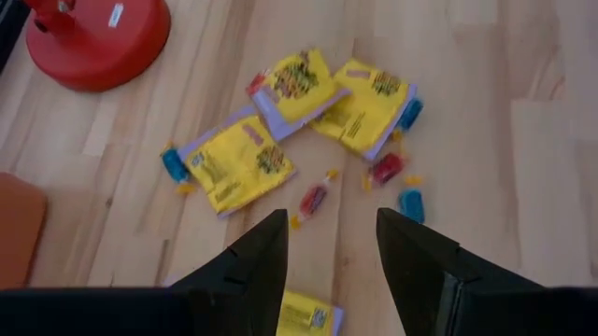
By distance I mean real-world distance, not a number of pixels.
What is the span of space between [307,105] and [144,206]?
17.2cm

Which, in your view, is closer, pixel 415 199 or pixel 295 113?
pixel 415 199

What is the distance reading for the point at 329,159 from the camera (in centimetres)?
26.5

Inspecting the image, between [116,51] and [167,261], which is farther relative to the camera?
[116,51]

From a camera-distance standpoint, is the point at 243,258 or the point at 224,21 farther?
the point at 224,21

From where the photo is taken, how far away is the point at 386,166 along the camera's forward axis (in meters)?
0.25

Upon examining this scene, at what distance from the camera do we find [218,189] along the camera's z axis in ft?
0.84

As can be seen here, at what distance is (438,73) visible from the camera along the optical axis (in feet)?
0.91

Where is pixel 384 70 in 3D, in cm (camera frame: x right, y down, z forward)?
(7.9, -9.5, 28.5)

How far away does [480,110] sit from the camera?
0.26 m

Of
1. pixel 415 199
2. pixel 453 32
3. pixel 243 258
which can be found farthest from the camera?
pixel 453 32

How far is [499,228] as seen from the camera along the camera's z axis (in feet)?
0.77

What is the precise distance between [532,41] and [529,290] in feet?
1.07

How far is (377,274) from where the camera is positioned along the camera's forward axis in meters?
0.23

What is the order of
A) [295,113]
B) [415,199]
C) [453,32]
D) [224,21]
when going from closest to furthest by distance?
[415,199], [295,113], [453,32], [224,21]

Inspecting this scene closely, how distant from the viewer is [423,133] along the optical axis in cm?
26.3

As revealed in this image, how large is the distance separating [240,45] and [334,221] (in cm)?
20.3

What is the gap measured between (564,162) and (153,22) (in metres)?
0.40

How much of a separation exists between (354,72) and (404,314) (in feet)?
0.77

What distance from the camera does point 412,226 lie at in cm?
8.8

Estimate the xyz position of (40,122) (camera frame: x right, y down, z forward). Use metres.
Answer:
(-0.269, -0.049, 0.310)

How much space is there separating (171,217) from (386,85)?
221 millimetres

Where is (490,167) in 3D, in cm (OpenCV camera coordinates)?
(15.6, -0.2, 24.8)
